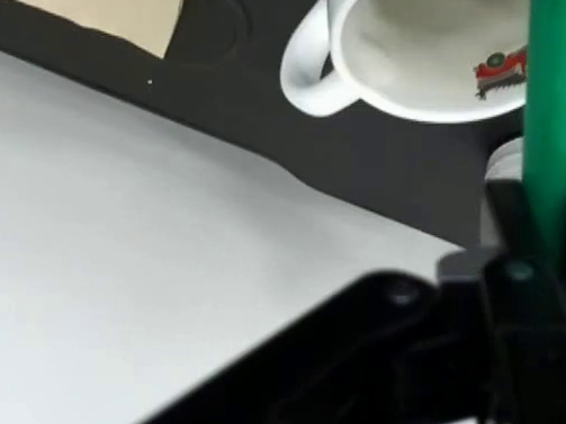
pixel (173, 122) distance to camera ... 50 centimetres
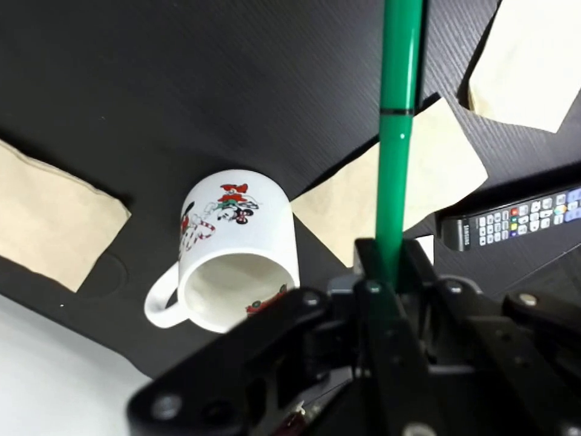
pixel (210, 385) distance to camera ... 9 centimetres
